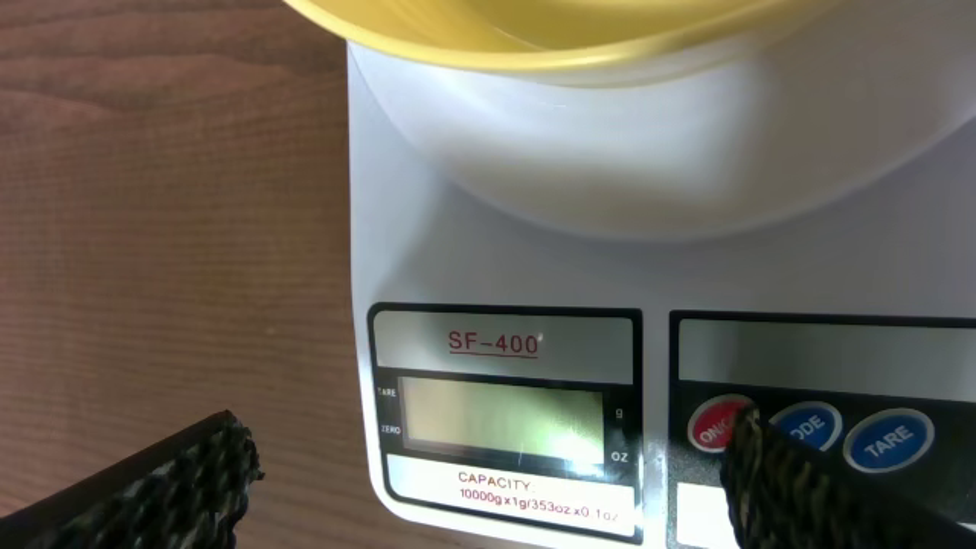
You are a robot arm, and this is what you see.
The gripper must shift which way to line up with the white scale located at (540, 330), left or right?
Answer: right
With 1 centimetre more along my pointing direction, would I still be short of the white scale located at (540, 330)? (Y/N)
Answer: Y
